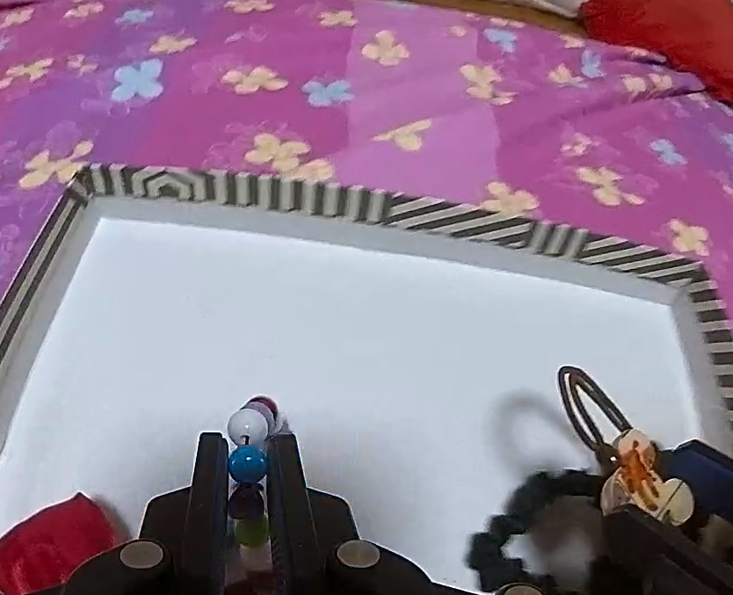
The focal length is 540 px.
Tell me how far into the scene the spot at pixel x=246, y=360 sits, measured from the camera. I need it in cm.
21.6cm.
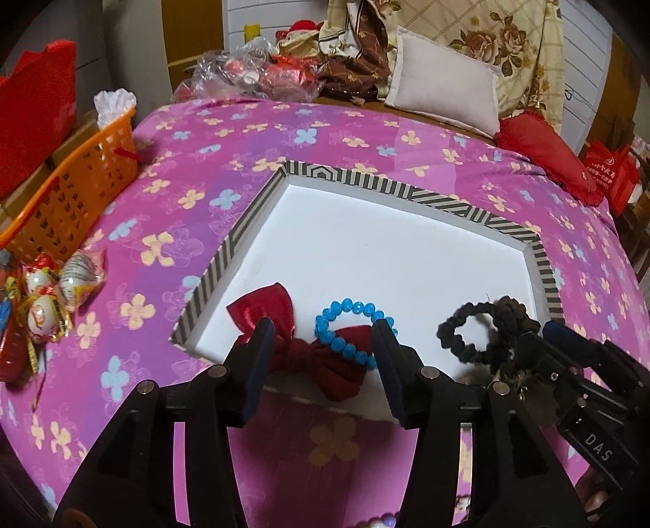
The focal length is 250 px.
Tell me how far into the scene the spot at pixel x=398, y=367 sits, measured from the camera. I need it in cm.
8.3cm.
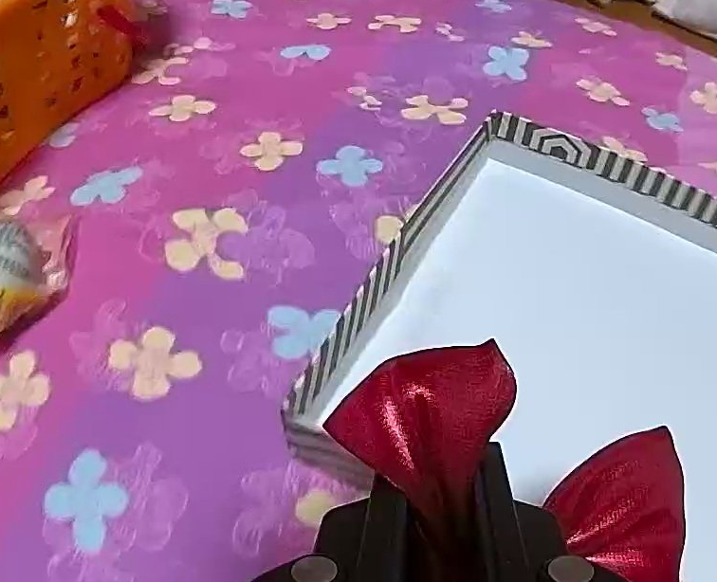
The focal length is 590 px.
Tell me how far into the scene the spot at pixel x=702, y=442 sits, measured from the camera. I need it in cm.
22.5cm.
